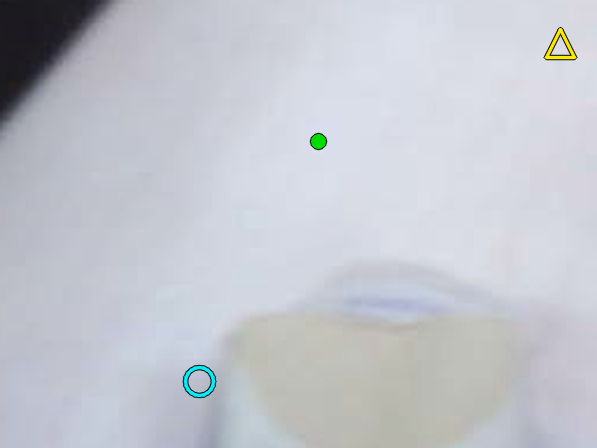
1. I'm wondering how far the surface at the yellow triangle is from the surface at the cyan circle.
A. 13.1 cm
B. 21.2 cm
A.
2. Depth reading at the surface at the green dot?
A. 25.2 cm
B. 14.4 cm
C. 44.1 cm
A.
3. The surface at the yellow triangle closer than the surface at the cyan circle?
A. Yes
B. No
B.
